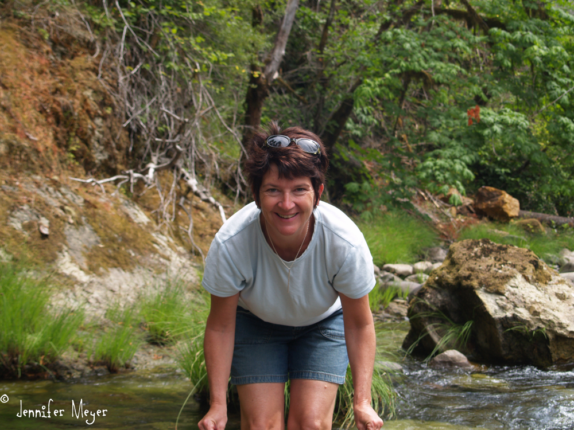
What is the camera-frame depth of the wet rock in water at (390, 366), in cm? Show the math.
Opposite edges: (376, 363), (402, 368)
Physical size across the view ~ 21.4 cm
Size in the image = sqrt((402 - 376)**2 + (368 - 363)**2) = 26 px
Focal length ~ 450 px
Distance from the camera = focal length * physical size / size in the image = 450 * 21.4 / 26 = 370.4 cm
